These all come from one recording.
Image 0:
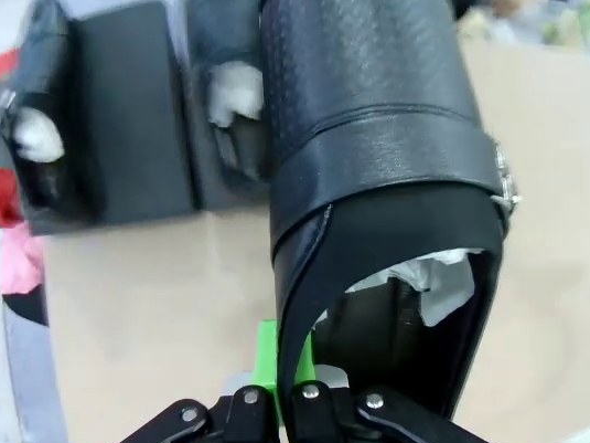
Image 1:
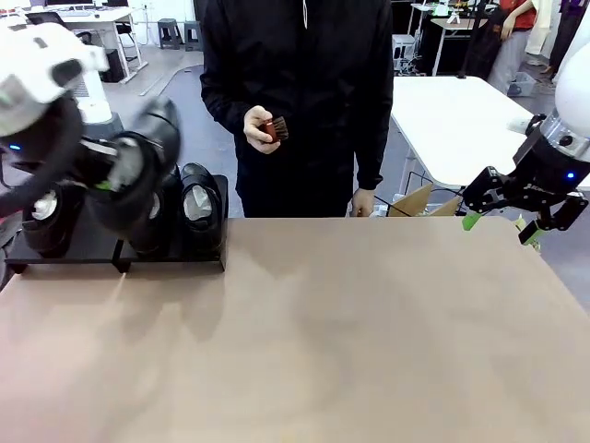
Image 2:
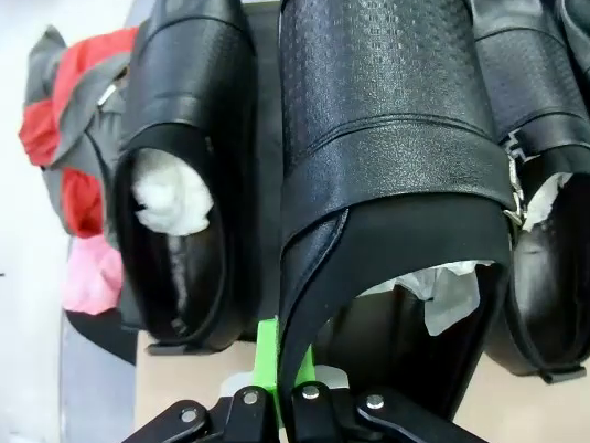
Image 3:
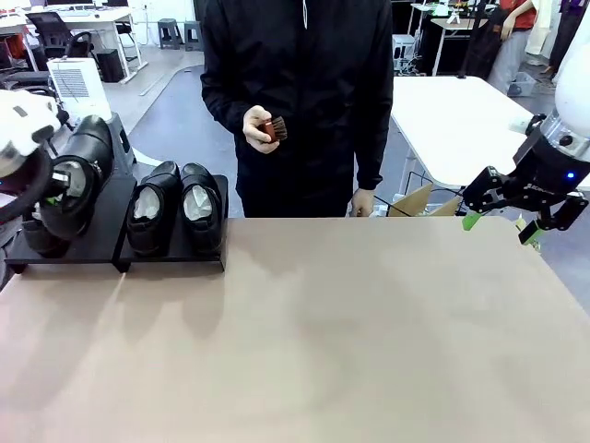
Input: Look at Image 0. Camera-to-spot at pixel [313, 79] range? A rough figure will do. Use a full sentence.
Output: Along the camera's viewing axis, the spot at pixel [313, 79] is 11 centimetres out.
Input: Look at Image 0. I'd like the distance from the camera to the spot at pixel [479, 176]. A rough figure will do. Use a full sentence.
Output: The spot at pixel [479, 176] is at a depth of 10 centimetres.
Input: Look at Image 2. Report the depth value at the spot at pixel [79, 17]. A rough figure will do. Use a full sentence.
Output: The spot at pixel [79, 17] lies at roughly 172 centimetres from the camera.
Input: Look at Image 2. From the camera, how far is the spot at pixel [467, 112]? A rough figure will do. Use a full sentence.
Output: The estimated depth of the spot at pixel [467, 112] from the camera is 11 centimetres.
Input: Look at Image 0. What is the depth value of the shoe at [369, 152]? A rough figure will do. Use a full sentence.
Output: The z-distance from the camera to the shoe at [369, 152] is 10 centimetres.
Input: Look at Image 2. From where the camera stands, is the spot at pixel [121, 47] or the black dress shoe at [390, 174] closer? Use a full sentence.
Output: Of the spot at pixel [121, 47] and the black dress shoe at [390, 174], the one in front from the camera's view is the black dress shoe at [390, 174].
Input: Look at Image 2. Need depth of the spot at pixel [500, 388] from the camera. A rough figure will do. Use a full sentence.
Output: Seen from the camera, the spot at pixel [500, 388] lies at a depth of 30 centimetres.
